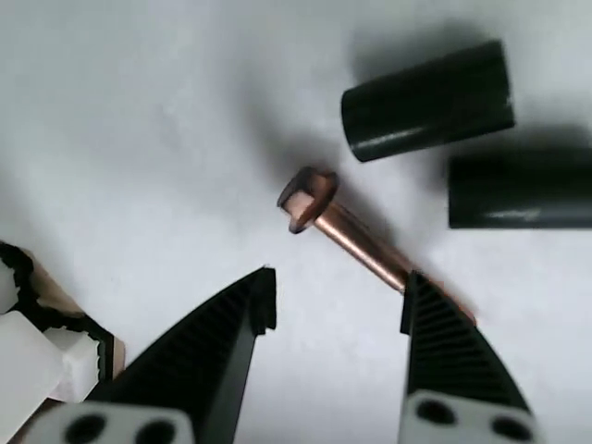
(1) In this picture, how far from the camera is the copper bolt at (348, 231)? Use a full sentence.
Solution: Looking through the camera, the copper bolt at (348, 231) is about 108 mm away.
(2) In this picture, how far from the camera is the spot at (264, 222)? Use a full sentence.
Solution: Looking through the camera, the spot at (264, 222) is about 123 mm away.
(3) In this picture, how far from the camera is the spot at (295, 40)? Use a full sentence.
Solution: Looking through the camera, the spot at (295, 40) is about 89 mm away.
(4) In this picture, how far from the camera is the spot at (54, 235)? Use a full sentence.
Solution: Looking through the camera, the spot at (54, 235) is about 179 mm away.
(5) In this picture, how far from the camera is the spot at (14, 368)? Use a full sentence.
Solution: Looking through the camera, the spot at (14, 368) is about 160 mm away.
